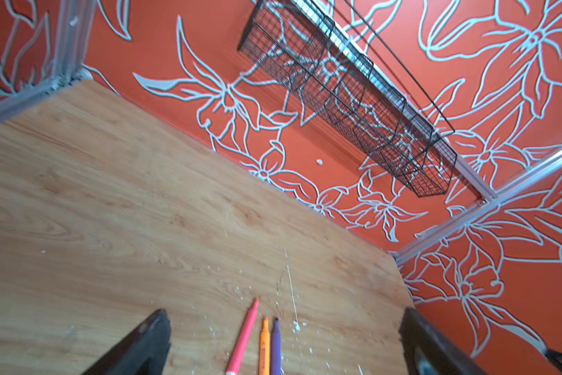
By how much, and which way, is the pink pen at (241, 343) off to the side of the gripper? [cm] No need to be exact. Answer in JSON. Positive means right.
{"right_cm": -6}
how far in front of the tool tip is the pink pen at (241, 343), along the approach
[cm] No need to be exact. Answer in JSON.
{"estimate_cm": 16}
How far left or right should I steer the arm to line up with the orange pen at (264, 339)? [cm] No need to be exact. Answer in JSON. Count right as positive.
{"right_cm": -3}
